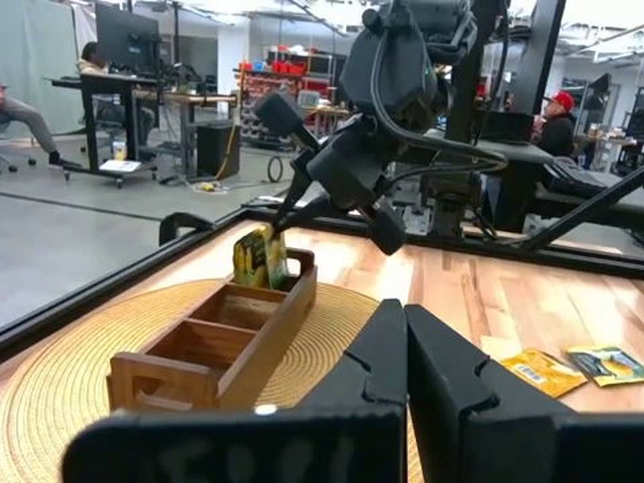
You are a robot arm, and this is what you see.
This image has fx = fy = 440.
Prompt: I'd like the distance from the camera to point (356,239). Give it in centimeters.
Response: 71

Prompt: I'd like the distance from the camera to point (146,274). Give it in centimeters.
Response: 55

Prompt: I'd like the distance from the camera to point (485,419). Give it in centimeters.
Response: 5

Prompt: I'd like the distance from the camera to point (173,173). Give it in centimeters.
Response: 396

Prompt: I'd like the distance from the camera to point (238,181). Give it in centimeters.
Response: 394

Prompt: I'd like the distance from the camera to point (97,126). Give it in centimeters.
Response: 400

